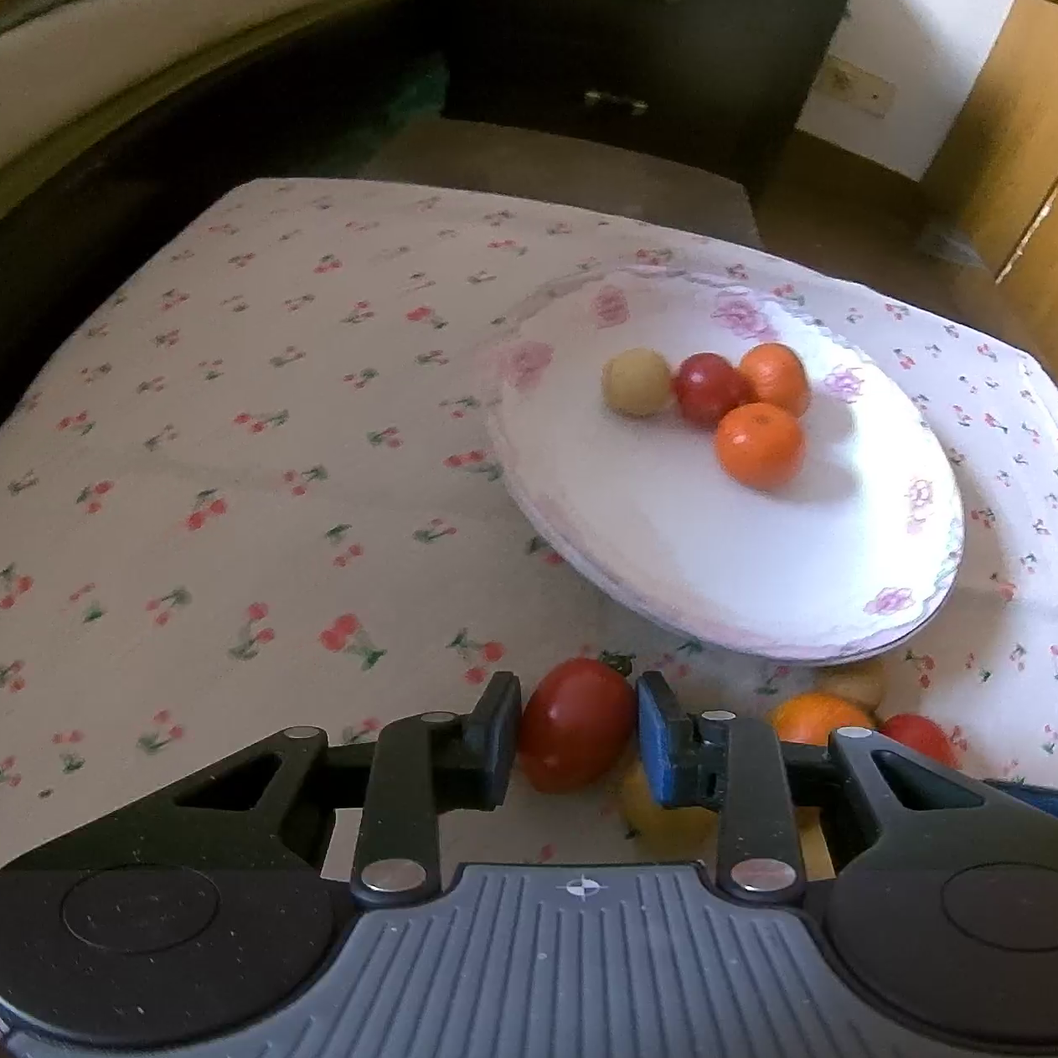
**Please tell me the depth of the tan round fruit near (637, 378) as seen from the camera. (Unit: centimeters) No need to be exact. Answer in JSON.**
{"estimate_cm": 22}

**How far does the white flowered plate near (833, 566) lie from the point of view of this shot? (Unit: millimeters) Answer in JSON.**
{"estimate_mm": 216}

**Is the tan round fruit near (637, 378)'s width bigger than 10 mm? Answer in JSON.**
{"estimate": true}

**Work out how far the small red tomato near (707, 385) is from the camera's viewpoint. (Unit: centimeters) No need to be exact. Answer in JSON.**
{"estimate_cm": 23}

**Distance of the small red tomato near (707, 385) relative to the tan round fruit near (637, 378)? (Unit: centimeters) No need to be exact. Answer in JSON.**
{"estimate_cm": 3}

